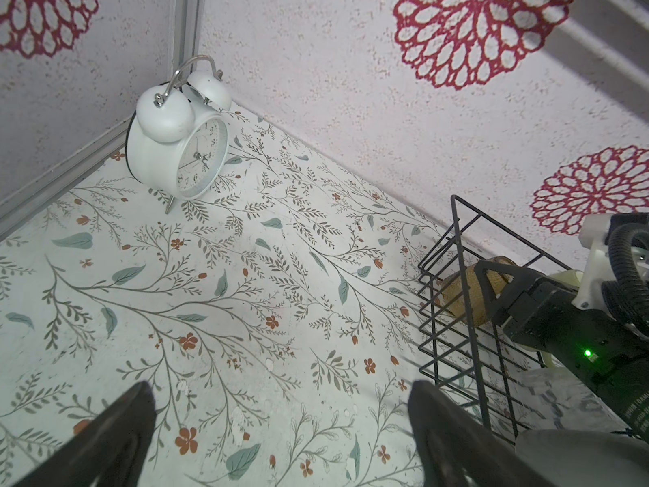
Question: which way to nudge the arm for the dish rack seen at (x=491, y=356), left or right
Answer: right

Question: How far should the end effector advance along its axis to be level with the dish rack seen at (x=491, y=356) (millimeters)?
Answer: ~214 mm

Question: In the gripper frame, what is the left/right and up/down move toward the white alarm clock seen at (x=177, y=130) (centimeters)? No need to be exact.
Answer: left 10 cm, then up 6 cm

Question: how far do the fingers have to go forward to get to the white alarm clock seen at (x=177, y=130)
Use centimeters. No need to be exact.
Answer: ~20 cm

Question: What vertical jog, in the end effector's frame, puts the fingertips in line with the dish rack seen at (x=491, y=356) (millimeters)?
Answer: down 223 mm

